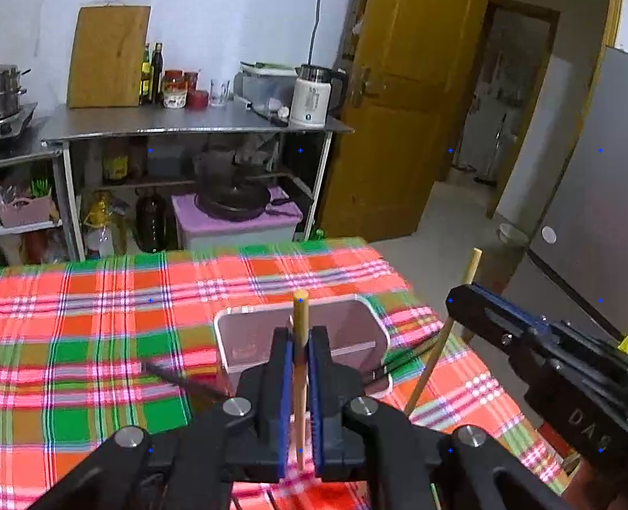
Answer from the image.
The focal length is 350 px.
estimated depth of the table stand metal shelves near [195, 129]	105.7 centimeters
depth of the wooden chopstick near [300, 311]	11.1 centimeters
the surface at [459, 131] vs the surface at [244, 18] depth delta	189.3 centimeters
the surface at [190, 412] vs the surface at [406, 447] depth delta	26.3 centimeters
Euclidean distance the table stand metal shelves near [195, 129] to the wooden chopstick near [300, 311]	110.8 centimeters
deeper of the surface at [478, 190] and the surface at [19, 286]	the surface at [478, 190]
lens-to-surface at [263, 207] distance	143.2 centimeters
